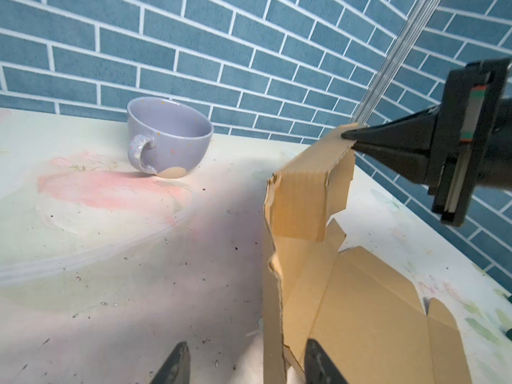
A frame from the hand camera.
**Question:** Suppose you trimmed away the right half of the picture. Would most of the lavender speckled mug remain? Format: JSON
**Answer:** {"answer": "yes"}

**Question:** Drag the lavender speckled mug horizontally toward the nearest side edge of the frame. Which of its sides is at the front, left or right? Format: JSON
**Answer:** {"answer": "left"}

